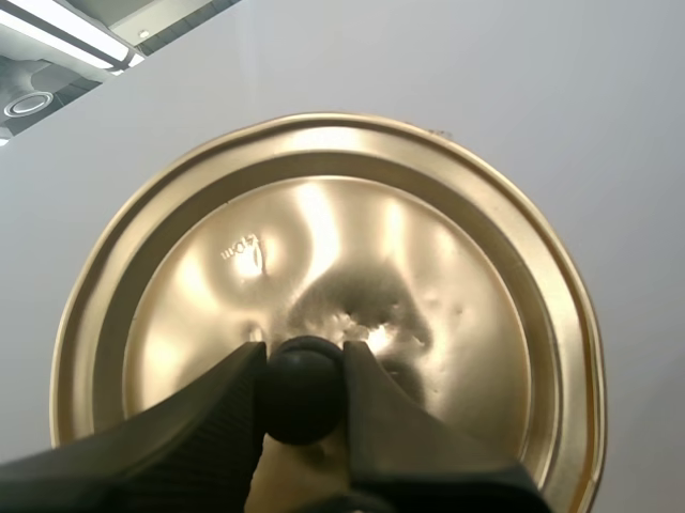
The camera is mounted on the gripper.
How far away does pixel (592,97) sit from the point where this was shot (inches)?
13.3
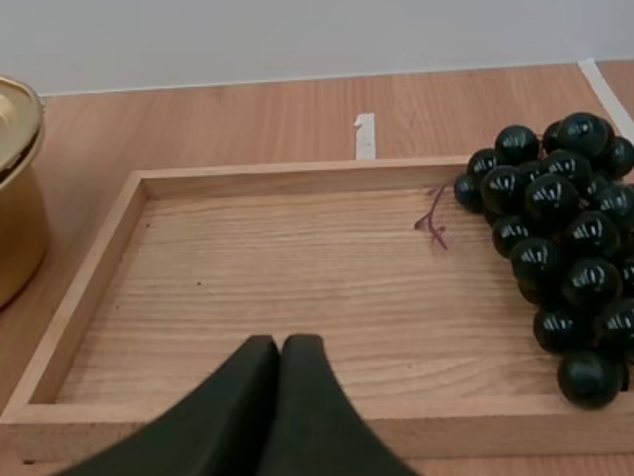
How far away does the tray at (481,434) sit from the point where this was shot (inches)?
8.9
